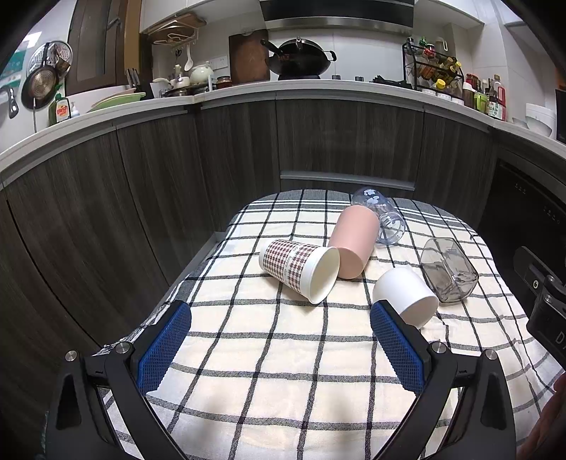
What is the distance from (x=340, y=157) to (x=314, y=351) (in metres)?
0.772

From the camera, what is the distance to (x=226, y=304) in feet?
0.896

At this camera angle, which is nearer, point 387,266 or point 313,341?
point 313,341

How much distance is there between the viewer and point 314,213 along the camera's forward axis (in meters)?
0.474

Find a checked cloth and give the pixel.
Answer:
(268, 353)

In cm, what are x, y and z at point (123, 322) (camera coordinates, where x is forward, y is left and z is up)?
(56.2, 53.5, -27.9)

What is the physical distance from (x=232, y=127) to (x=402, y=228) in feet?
2.597

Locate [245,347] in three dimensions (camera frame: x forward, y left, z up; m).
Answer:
(0.219, 0.039, -0.119)

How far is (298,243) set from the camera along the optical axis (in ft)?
0.917

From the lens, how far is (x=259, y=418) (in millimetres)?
150

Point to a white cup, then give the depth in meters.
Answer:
(405, 297), 0.194 meters

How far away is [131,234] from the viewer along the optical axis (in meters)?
0.599

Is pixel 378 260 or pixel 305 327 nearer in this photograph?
pixel 305 327

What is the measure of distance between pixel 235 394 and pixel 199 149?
3.292ft

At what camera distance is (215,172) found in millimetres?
970

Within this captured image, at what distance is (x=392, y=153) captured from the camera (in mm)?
733

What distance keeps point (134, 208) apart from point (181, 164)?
30.7 cm

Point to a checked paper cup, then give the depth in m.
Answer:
[298,269], 0.248 m

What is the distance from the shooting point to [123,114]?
17.77 inches

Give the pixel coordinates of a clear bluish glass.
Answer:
(383, 218)

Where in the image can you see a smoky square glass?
(448,270)

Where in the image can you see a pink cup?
(353, 240)

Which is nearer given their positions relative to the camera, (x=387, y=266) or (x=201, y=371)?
(x=201, y=371)
